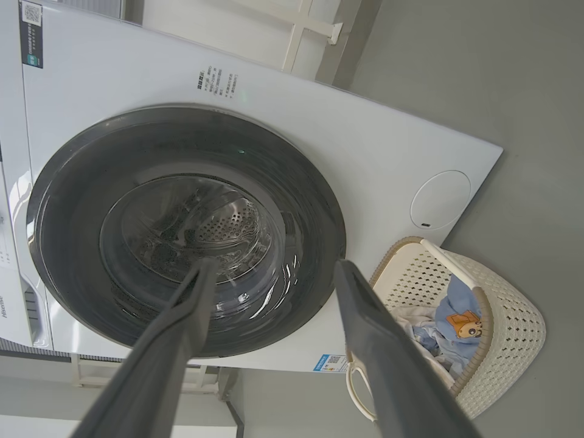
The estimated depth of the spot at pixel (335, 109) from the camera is 40.0cm.
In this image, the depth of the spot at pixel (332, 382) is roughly 83.0cm.
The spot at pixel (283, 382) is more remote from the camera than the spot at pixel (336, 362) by 42.1cm.
